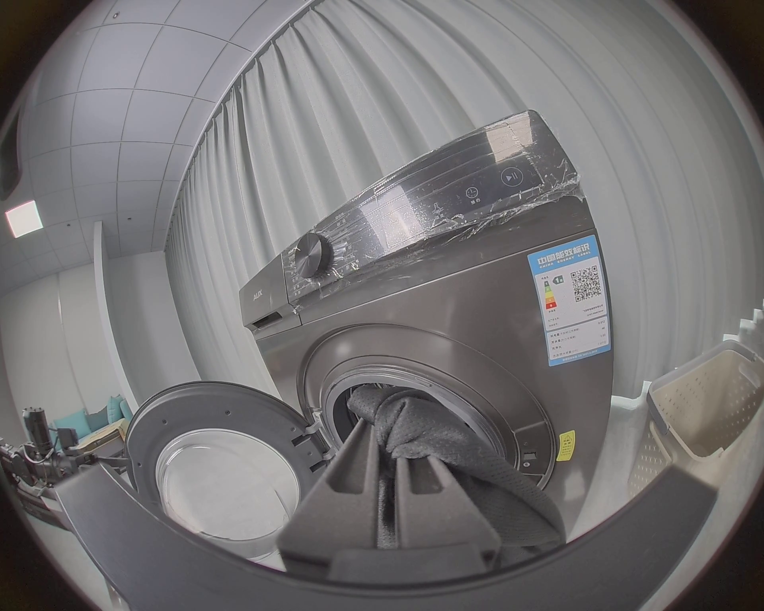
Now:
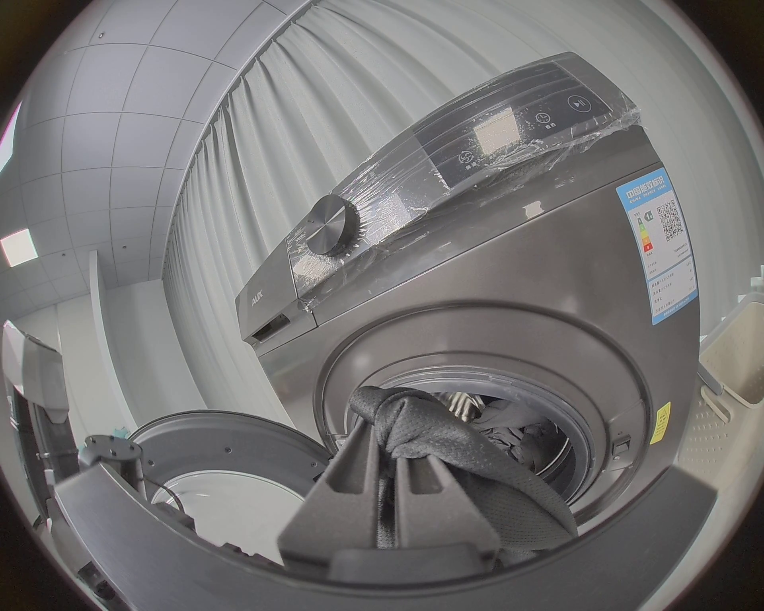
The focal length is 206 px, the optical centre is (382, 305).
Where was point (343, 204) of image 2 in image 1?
[320, 242]
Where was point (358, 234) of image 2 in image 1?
[331, 264]
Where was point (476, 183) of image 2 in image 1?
[408, 246]
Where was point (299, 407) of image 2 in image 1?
[287, 384]
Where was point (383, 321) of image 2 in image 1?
[347, 328]
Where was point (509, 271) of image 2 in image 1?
[430, 309]
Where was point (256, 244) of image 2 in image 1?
[259, 227]
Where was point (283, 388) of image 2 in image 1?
[275, 367]
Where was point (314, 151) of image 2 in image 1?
[320, 144]
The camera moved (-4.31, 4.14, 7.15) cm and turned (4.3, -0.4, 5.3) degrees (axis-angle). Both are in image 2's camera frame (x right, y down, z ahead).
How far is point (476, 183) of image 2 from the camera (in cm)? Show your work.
Match in image 1: (408, 246)
Lens distortion: too large to triangulate
Depth by eye ≈ 12.5 cm
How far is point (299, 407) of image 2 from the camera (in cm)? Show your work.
Match in image 1: (287, 384)
Lens distortion: too large to triangulate
Depth by eye ≈ 32.5 cm
